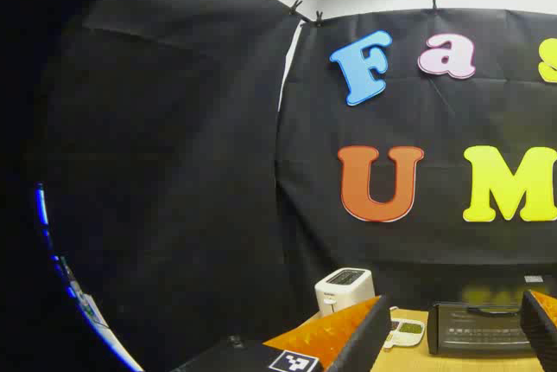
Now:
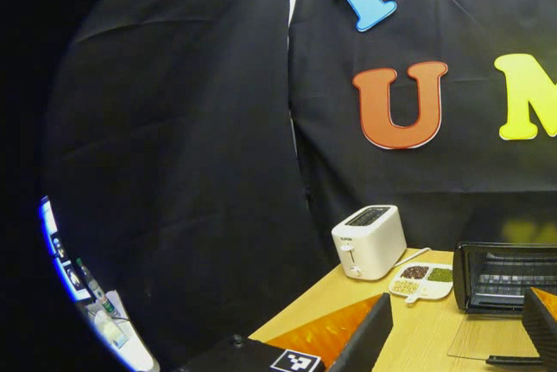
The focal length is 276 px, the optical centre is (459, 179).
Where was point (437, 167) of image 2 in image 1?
[407, 240]
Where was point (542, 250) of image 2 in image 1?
[499, 308]
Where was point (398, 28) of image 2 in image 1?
[384, 108]
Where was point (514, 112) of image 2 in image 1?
[476, 198]
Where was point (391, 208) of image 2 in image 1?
[366, 272]
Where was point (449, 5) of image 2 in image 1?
[431, 92]
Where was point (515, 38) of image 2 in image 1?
[485, 129]
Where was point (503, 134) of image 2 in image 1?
[466, 216]
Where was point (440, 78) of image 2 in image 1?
[417, 163]
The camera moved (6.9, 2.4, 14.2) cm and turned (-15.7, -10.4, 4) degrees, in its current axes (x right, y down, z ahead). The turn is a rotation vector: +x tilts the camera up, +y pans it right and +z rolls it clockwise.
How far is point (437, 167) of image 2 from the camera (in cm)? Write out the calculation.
Match in image 1: (407, 240)
Lens distortion: too large to triangulate
Depth ≈ 88.3 cm
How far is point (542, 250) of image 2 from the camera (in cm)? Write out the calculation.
Match in image 1: (499, 308)
Lens distortion: too large to triangulate
Depth ≈ 45.5 cm
